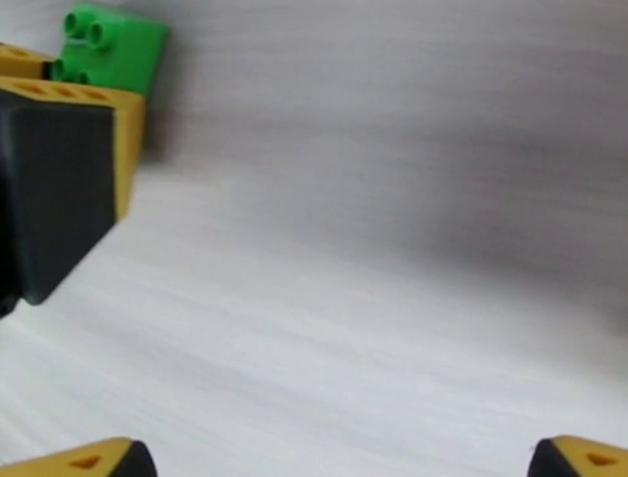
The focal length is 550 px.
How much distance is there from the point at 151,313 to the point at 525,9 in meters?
0.154

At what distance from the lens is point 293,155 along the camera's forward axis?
0.146 meters

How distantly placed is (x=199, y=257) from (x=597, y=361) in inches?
4.74

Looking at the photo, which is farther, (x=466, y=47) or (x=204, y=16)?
(x=204, y=16)

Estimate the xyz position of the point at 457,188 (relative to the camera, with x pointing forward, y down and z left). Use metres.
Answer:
(0.126, -0.012, -0.034)

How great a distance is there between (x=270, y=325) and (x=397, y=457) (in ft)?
0.179

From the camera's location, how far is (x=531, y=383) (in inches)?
4.91

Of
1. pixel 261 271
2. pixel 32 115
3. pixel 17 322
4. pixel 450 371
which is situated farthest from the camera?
pixel 17 322

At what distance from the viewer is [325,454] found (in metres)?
0.161

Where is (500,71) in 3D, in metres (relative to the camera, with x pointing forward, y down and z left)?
(0.115, -0.038, -0.042)

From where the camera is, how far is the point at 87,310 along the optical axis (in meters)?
0.209

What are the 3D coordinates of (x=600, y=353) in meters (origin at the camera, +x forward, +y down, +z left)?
(0.115, 0.029, -0.068)

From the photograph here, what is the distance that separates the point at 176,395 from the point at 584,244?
0.148m

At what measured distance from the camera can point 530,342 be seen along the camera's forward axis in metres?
0.123

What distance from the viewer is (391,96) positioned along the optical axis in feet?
0.425

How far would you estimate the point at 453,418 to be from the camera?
0.450 feet

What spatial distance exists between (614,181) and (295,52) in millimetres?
88

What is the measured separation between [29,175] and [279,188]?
68 mm

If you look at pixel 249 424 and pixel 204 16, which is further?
pixel 249 424

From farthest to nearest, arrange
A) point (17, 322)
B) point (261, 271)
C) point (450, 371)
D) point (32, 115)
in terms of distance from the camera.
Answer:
point (17, 322) → point (261, 271) → point (450, 371) → point (32, 115)

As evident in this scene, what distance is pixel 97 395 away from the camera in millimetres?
219

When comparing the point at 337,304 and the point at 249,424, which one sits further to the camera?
the point at 249,424

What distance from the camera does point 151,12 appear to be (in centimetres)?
16.4
